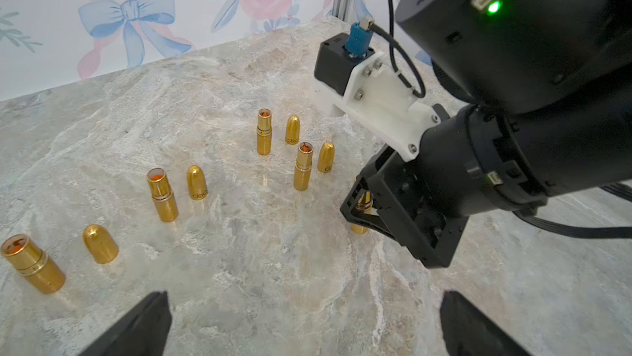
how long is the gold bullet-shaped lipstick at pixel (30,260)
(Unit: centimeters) 5.8
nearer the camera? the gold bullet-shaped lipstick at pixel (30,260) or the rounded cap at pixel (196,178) gold bullet-shaped lipstick
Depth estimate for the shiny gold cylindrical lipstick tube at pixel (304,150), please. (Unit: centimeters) 32.0
